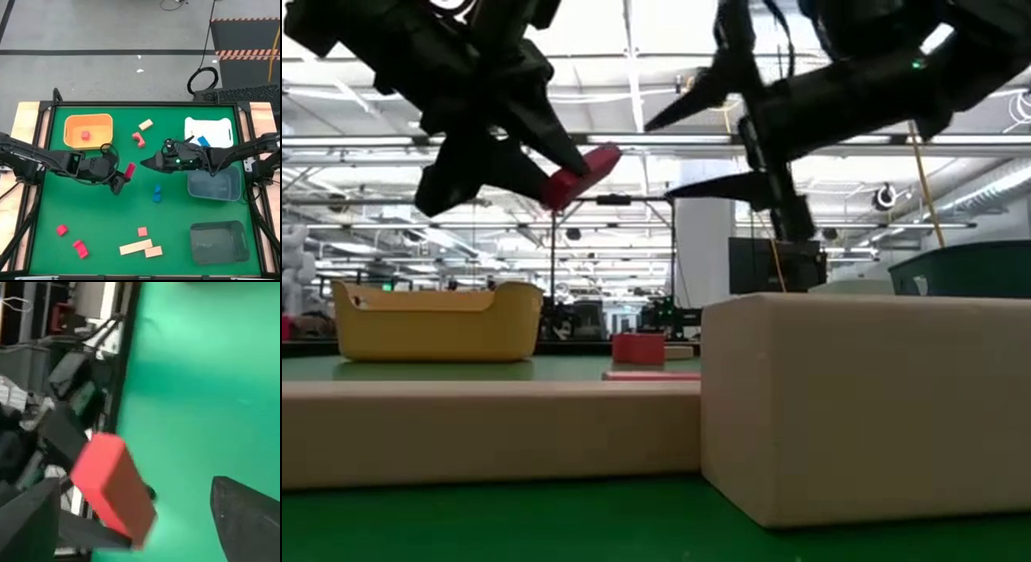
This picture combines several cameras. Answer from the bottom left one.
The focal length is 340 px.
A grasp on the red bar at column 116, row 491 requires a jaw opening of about 2.6 centimeters.
